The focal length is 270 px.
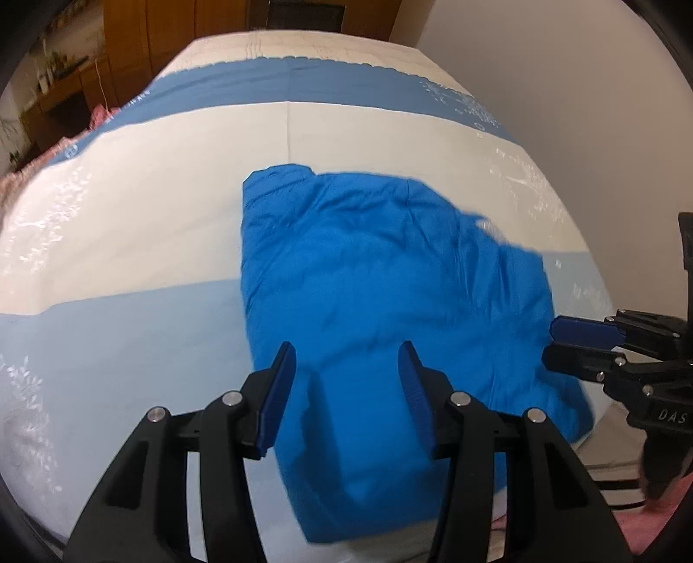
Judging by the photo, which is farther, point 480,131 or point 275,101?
point 480,131

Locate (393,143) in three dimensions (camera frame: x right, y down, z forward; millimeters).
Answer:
(72, -223, 372)

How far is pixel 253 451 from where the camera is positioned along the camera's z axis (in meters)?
0.061

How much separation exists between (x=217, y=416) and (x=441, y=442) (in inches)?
2.53

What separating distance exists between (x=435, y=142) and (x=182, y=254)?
429 mm

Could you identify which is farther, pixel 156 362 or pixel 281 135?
pixel 281 135

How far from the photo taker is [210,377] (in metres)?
0.192

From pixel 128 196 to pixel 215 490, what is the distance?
36.2 centimetres

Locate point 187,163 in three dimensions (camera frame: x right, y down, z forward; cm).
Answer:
(-21.3, -16.3, 28.1)

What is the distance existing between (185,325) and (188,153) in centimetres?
24.5

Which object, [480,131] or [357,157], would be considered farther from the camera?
[480,131]

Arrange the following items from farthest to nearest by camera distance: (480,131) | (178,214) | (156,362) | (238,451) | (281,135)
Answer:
1. (480,131)
2. (281,135)
3. (178,214)
4. (156,362)
5. (238,451)

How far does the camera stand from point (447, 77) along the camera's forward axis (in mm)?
672

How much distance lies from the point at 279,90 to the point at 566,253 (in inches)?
24.32

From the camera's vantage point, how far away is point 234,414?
0.067m

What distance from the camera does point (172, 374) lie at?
18.5cm

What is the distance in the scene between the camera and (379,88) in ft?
1.526

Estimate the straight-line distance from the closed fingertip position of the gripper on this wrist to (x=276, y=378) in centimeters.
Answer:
4.8

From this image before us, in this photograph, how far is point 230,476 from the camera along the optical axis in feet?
0.151

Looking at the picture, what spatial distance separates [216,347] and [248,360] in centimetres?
3.2

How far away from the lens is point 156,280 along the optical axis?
217 mm

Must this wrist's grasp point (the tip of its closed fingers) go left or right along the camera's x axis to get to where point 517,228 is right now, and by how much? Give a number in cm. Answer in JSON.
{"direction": "right", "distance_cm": 27.4}

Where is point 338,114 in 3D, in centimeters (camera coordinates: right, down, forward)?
(-1.6, -28.9, 38.2)

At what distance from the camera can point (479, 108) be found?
23.08 inches

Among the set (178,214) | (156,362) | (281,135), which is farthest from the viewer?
(281,135)

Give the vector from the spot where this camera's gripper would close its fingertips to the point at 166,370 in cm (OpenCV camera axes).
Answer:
(-15.7, 3.8, 5.5)

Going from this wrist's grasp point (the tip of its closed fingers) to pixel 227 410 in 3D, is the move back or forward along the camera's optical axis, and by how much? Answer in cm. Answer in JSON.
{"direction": "back", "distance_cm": 6.3}
